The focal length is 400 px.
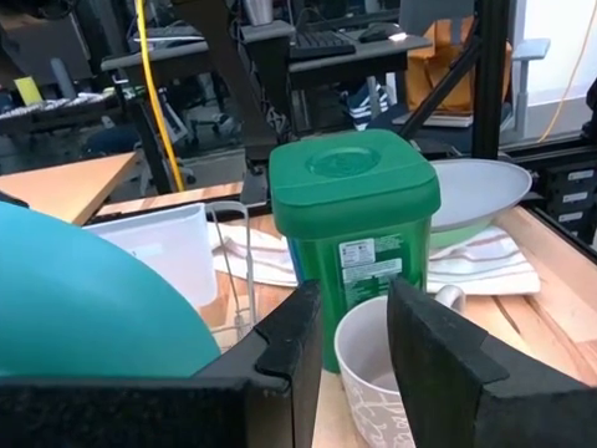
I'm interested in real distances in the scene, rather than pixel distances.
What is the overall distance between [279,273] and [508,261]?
291mm

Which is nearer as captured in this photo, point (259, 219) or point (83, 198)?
point (259, 219)

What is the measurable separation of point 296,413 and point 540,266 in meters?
0.515

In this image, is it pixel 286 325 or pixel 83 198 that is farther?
pixel 83 198

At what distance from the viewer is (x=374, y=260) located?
0.327 m

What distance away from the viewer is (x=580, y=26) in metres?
2.486

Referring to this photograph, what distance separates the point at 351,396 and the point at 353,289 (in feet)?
0.274

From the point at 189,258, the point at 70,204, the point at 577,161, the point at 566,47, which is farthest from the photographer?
the point at 566,47

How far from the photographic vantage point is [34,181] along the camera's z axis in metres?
1.156

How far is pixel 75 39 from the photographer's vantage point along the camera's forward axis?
2.489 meters

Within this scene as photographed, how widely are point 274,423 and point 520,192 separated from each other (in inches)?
21.54

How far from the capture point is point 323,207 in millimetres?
298

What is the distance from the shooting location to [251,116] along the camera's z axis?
623mm

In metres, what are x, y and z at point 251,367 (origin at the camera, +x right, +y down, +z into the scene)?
(-0.007, 0.022, 0.061)

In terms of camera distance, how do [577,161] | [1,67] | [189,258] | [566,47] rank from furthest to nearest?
[566,47]
[577,161]
[189,258]
[1,67]

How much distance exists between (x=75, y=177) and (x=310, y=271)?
1.041 metres

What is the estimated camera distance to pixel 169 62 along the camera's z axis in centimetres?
112.5

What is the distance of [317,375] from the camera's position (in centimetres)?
8.9

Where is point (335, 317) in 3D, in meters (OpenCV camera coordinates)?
(0.032, 0.082, 0.348)

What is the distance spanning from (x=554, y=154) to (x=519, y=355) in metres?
0.801

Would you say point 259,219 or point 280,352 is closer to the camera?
point 280,352

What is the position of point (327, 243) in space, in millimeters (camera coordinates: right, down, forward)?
(22, 15, 310)

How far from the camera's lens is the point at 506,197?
1.765 ft
